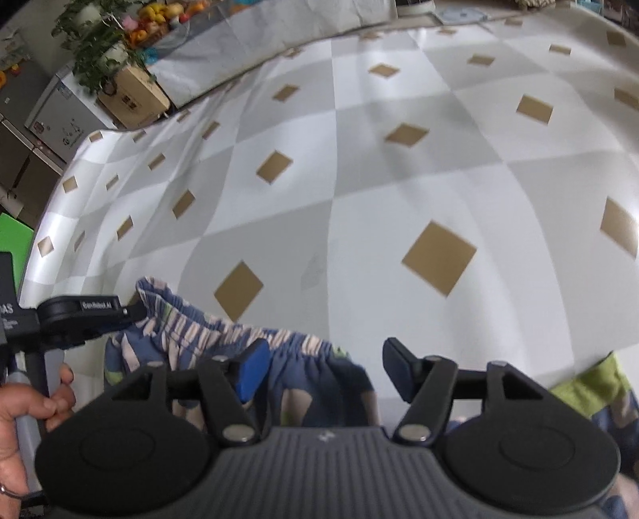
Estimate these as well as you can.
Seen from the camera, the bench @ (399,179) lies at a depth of 26.9 cm.
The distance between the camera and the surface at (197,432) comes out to 5.4 cm.
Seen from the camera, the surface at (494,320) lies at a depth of 17.2 cm.
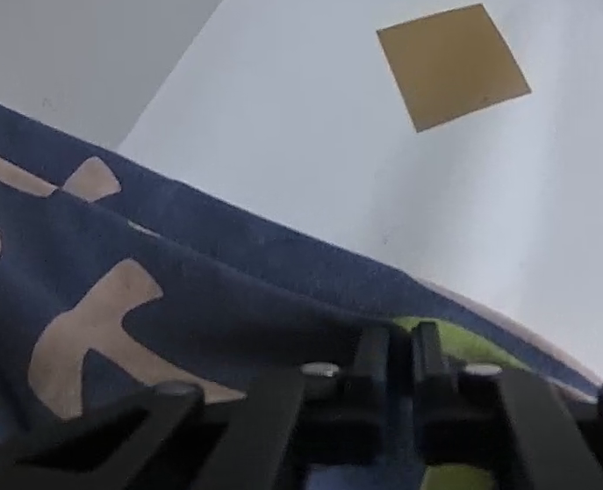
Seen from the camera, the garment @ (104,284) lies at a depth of 18.6 cm.
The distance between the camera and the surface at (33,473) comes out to 7.0 cm.
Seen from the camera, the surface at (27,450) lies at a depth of 7.8 cm.
